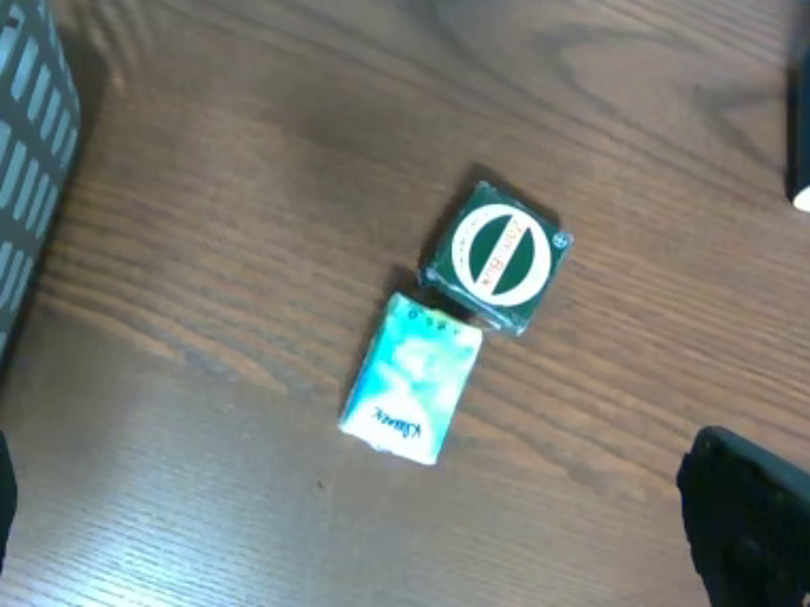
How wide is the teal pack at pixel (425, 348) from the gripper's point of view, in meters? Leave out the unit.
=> 0.050
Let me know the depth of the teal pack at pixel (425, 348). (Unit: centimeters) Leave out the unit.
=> 35.5
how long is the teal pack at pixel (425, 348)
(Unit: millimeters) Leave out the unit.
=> 76
